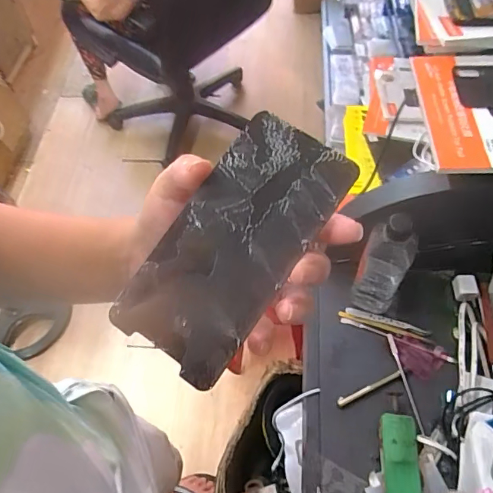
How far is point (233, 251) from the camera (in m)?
0.254
